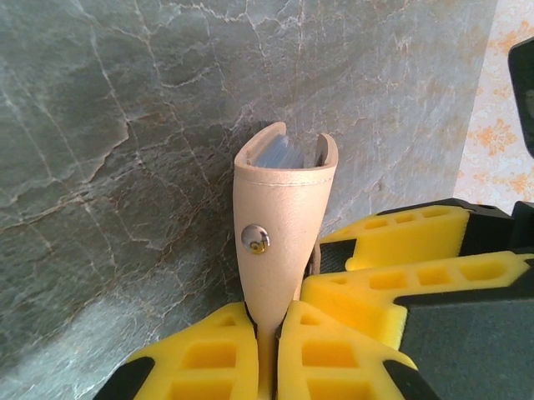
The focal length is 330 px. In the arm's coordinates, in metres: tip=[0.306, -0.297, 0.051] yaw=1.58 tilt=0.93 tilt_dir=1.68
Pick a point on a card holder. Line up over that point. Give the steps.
Card holder: pixel (284, 200)
Going straight down, the gripper lands at: (182, 277)
Offset right in the image ≈ -0.002 m
Offset up in the image ≈ 0.039 m
Image right, in the arm's axes = (cos(yaw), sin(yaw)) = (cos(1.58), sin(1.58)) = (-0.009, 1.000)
Image up, in the arm's axes = (-sin(yaw), cos(yaw)) = (-1.000, -0.009)
Move = offset right × image right + offset up × image up = -0.002 × (-0.009, 1.000) + 0.039 × (-1.000, -0.009) = (-0.039, -0.002) m
New position = tip + move = (0.306, -0.297) + (-0.039, -0.002) = (0.267, -0.299) m
Distance to move = √((-0.039)² + (-0.002)²) = 0.039 m
Lined up already (within 0.02 m)? 0.039 ≥ 0.02, so no
